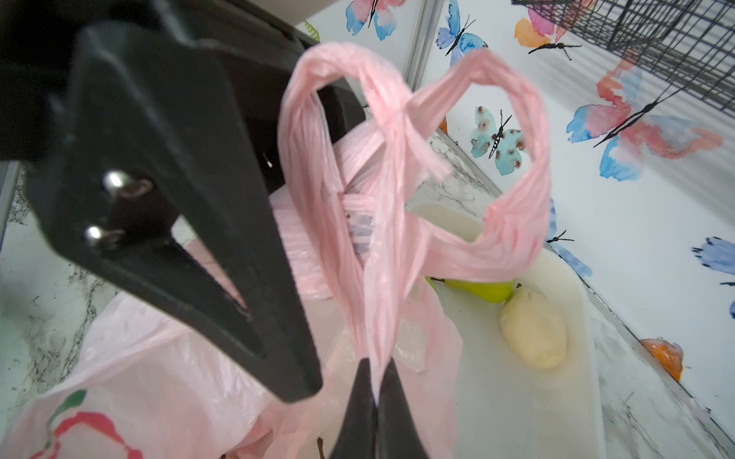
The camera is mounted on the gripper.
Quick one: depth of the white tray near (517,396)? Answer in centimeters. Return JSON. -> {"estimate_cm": 30.4}
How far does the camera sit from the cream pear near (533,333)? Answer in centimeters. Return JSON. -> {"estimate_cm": 28.6}
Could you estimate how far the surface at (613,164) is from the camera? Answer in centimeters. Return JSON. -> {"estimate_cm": 36.2}
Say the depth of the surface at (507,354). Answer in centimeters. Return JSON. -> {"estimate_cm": 33.1}
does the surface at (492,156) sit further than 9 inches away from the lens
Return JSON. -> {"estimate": true}
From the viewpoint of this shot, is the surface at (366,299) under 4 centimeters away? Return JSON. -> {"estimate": false}
